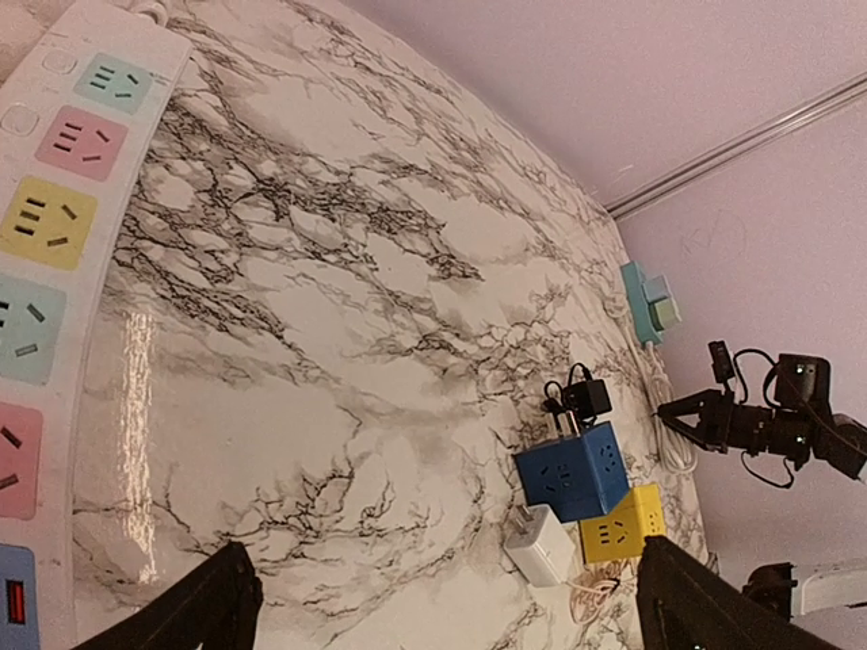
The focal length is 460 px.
Could you estimate how far the small white adapter is from the gripper's fingertips in each direction? Please give signed x, y, z in inches, where the axes are x right, y down, z forward.
=> (2.4, 3.2, 6.7)
What would the camera-frame (x right, y down, z forward) coordinates of the power strip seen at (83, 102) be, in inches, if you shifted the origin to the gripper's fingertips?
=> (-6.1, -6.0, 1.8)
